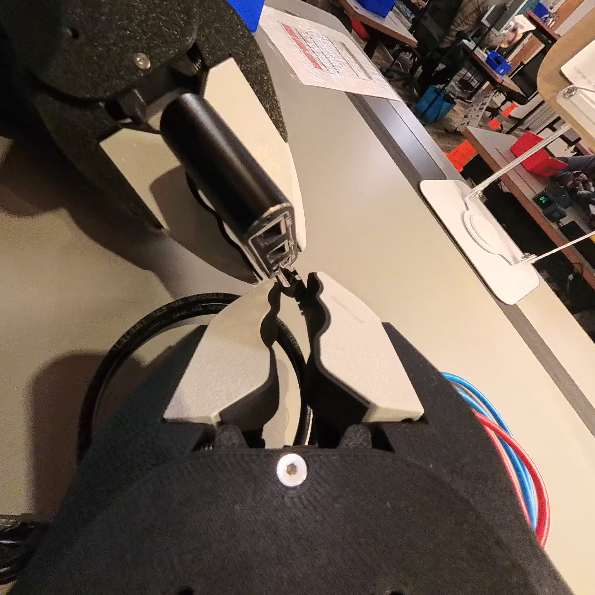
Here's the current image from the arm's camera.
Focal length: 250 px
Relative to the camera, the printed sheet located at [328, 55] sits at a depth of 48.0 centimeters.
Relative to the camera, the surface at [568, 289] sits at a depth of 118.5 centimeters.
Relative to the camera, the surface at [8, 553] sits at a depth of 10.0 centimeters.
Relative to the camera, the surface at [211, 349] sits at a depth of 8.3 centimeters.
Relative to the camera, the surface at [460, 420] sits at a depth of 6.2 centimeters.
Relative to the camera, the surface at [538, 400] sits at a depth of 28.4 centimeters.
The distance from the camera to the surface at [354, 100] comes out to 44.0 centimeters.
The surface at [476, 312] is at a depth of 31.0 centimeters.
